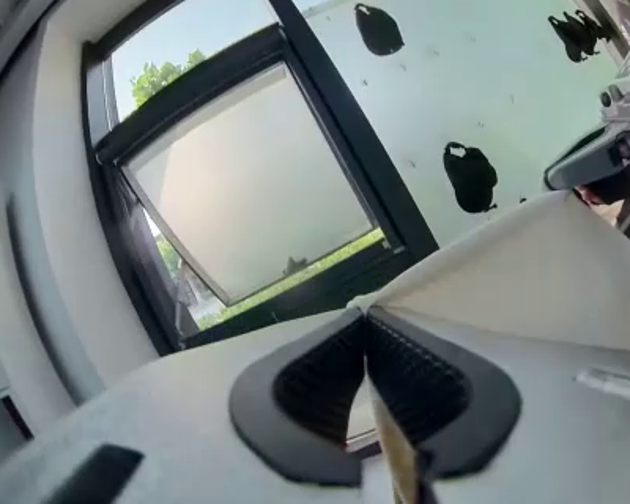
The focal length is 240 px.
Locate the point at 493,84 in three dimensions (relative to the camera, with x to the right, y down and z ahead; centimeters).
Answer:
(64.7, -58.8, 56.8)

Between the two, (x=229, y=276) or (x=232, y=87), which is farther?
(x=229, y=276)

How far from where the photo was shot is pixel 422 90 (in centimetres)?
62.1

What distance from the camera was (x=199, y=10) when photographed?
0.69 m

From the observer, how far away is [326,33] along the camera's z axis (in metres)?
0.63

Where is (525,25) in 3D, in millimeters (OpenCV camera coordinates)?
(899, -941, 471)

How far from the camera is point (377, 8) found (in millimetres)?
579

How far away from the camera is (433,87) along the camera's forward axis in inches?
24.10

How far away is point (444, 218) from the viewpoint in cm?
69.0

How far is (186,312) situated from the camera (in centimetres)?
95.7

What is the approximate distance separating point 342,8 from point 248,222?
92.9 centimetres

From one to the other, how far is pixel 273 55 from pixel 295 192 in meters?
0.49

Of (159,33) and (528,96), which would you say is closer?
(528,96)

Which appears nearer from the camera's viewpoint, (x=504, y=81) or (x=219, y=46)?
(x=504, y=81)

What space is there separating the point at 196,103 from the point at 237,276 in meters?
0.73

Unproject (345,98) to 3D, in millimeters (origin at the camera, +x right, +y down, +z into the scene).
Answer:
(78, -436, 582)

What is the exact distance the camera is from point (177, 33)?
28.60 inches

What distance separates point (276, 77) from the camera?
70.5cm

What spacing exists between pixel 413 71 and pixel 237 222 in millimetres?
877

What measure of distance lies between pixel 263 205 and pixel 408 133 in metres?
0.59

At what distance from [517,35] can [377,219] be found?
1.03 meters
